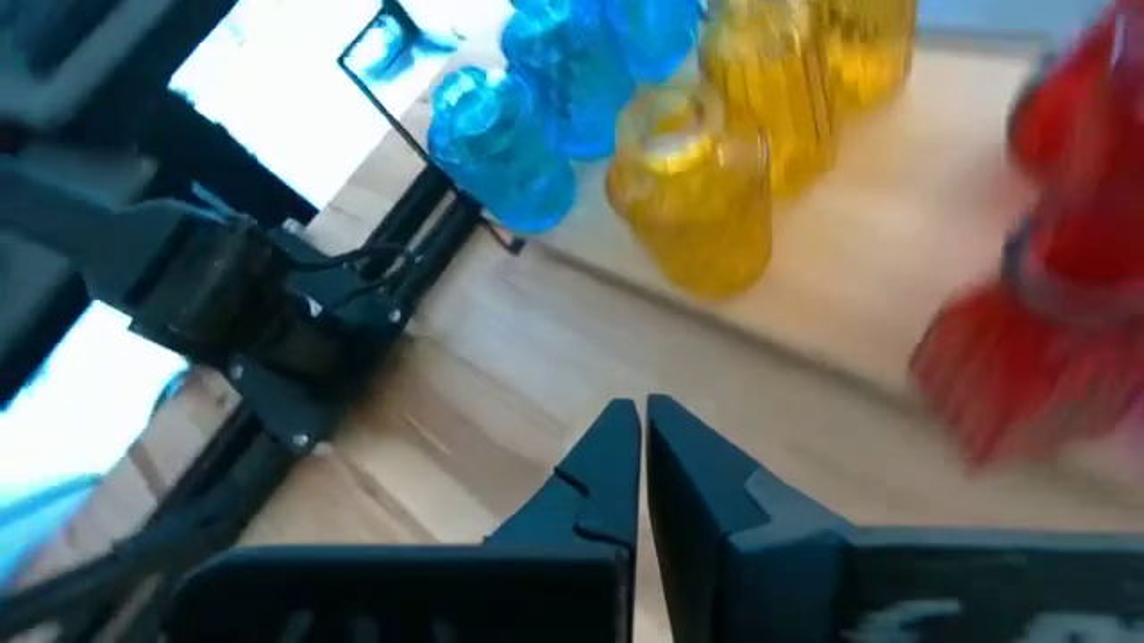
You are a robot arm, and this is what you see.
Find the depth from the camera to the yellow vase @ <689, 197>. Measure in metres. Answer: Looks like 0.234 metres.
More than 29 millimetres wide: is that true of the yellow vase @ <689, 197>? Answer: yes
